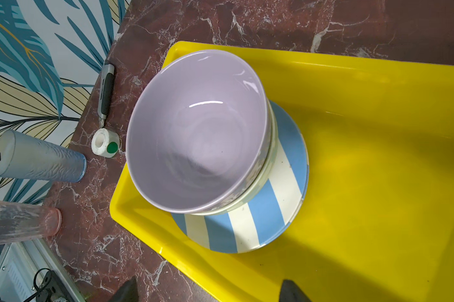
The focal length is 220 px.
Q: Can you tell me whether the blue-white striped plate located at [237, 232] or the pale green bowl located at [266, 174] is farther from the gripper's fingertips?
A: the blue-white striped plate
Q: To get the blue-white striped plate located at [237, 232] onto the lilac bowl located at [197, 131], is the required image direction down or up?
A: up
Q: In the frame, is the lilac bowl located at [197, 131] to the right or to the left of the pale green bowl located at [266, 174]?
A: left
